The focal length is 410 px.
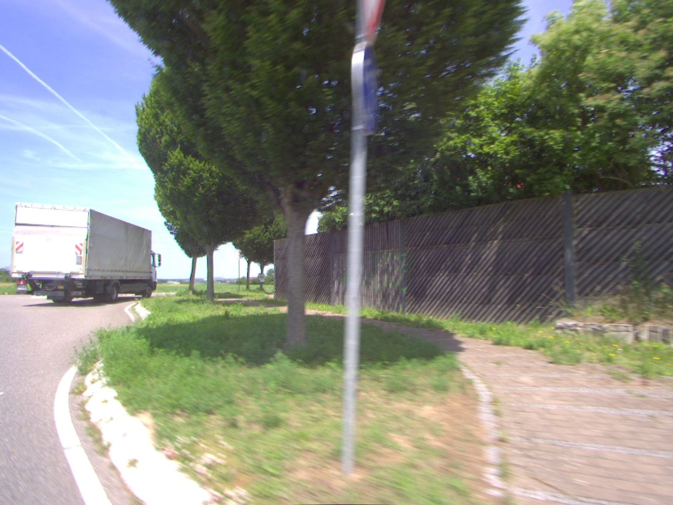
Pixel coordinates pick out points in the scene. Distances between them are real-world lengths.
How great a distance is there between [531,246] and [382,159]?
18.9 ft

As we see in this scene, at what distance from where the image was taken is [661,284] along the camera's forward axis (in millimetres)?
7922

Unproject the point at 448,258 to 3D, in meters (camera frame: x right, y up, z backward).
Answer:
(3.16, -0.16, -11.62)

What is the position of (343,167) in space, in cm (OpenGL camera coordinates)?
(9, 105, -532)

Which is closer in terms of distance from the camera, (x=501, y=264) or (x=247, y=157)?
(x=247, y=157)

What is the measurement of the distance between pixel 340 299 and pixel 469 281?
19.5 ft

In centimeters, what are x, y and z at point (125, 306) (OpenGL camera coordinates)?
(-811, -201, -1596)

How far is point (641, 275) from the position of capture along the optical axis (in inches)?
313

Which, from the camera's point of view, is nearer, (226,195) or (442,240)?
(442,240)

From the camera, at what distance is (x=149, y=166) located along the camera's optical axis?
1330 cm

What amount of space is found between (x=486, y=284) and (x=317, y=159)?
23.4ft

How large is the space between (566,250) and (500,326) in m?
2.28

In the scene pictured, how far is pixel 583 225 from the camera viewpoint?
888 centimetres

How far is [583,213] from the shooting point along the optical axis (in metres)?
8.88

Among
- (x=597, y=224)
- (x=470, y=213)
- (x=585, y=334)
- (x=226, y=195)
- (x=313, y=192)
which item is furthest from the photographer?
(x=226, y=195)

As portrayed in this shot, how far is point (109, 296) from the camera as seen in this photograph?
696 inches

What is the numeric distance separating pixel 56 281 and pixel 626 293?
17952mm

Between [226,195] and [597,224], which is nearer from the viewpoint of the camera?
[597,224]

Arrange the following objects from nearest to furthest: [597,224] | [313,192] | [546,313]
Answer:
[313,192], [597,224], [546,313]

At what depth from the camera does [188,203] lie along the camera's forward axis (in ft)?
43.6

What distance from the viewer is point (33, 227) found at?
15.2 meters

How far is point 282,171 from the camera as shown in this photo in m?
5.32

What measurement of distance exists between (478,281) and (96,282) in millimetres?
14451
